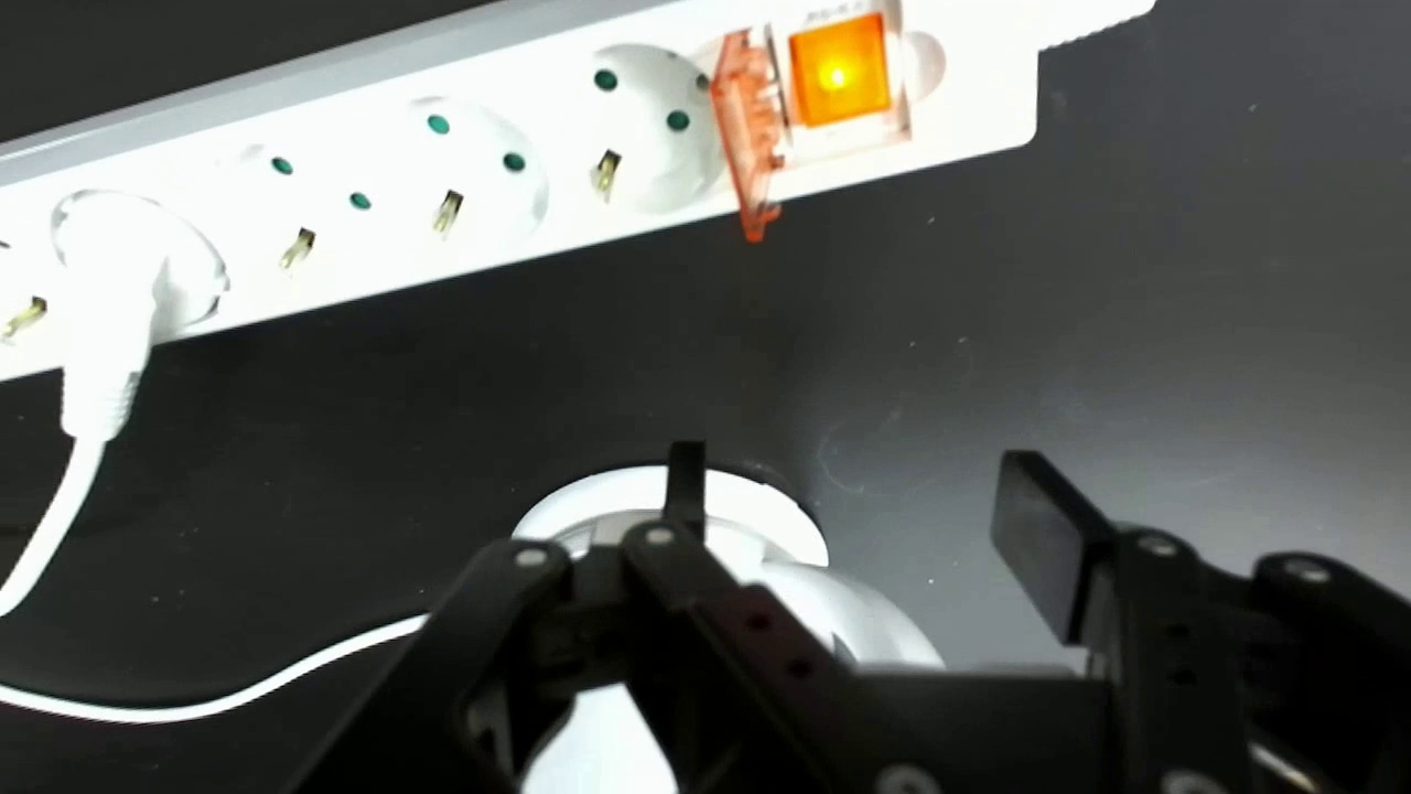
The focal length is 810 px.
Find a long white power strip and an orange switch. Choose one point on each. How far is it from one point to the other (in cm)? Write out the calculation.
Long white power strip: at (394, 163), depth ~ 19.1 cm
Orange switch: at (840, 51), depth ~ 17.2 cm
Difference in the image plane ~ 10.4 cm
Depth difference = 19.1 - 17.2 = 1.9 cm
Total distance = sqrt(difference in the image plane**2 + depth difference**2) = sqrt(10.4**2 + 1.9**2) = 10.6 cm
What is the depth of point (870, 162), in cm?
19.0
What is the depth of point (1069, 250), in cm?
24.9
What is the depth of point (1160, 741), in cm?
7.5
